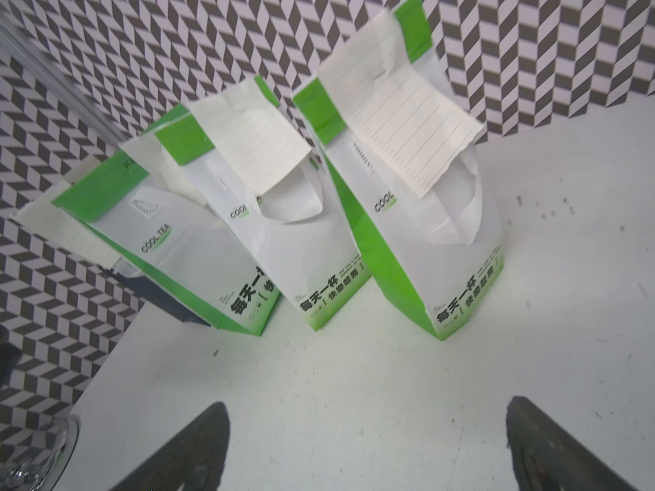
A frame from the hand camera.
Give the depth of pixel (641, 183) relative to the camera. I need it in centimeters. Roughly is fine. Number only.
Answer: 30
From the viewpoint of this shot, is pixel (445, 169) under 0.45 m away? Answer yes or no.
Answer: yes
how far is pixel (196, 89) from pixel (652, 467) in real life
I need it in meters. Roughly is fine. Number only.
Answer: 0.77
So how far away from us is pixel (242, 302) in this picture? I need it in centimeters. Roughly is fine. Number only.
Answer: 41
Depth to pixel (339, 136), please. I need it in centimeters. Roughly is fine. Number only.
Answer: 18
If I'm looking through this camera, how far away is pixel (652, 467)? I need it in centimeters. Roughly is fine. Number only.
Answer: 17
